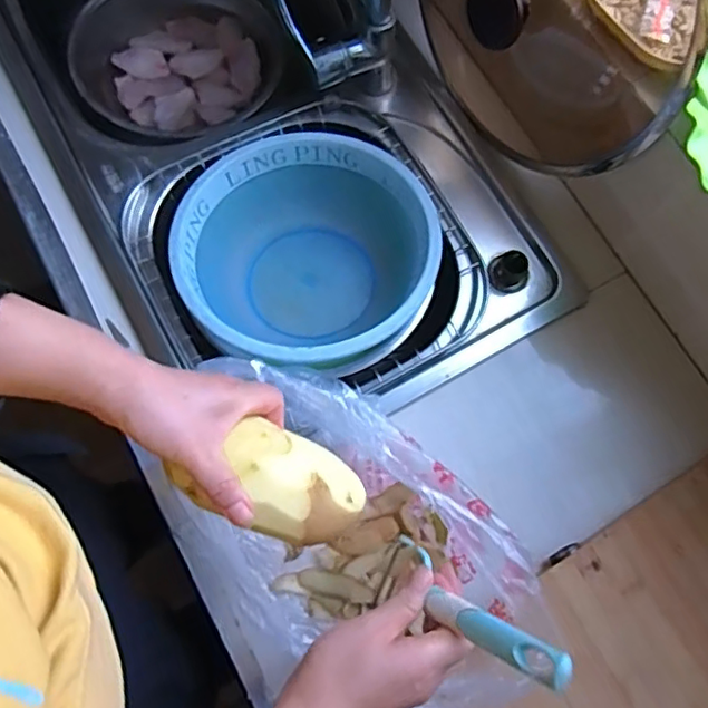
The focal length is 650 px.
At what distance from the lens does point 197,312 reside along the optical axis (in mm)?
575

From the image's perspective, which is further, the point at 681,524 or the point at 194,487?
the point at 681,524

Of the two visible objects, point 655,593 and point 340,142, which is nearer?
point 655,593

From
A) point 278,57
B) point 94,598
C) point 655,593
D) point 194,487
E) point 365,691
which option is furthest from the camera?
point 278,57

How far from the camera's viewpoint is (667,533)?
0.57m

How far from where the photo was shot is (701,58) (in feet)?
1.52

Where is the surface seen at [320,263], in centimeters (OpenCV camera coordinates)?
(-3.5, -9.8, 69.2)

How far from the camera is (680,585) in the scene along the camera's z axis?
56.0 centimetres

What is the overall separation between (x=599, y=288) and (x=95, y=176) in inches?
20.41

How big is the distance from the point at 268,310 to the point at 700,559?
456mm

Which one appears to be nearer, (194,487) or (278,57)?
(194,487)

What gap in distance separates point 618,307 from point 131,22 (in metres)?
0.70

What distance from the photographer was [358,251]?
69.9 cm

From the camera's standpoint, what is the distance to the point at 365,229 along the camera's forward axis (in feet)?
2.31

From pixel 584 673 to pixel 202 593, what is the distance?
0.32m

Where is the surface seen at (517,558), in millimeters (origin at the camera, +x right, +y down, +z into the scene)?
(120, 148, 482)

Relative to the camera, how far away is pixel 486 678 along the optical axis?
1.628 feet

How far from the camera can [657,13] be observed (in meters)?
0.50

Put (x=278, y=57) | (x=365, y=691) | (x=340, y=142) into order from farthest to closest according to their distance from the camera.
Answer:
(x=278, y=57)
(x=340, y=142)
(x=365, y=691)

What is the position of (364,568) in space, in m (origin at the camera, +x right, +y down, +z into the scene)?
(0.009, 0.180, 0.565)

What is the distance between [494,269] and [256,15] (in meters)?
0.50

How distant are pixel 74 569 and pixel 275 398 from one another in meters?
0.17

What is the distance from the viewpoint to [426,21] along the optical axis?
708 mm
